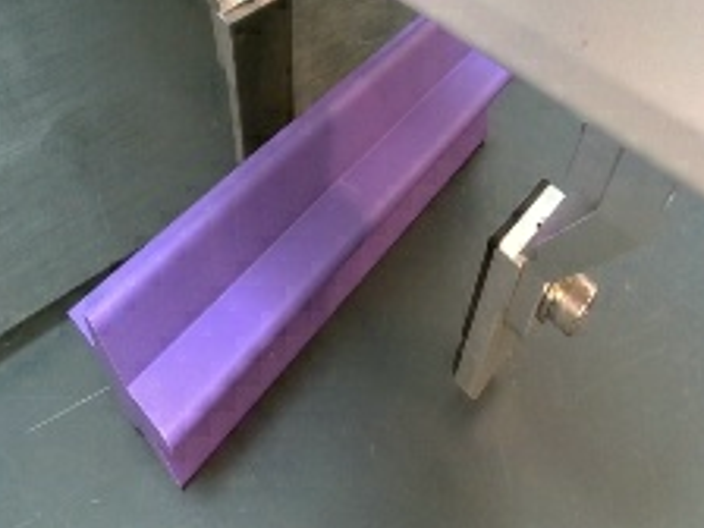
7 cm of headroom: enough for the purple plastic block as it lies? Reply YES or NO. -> YES
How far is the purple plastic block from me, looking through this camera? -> about 11.7 cm
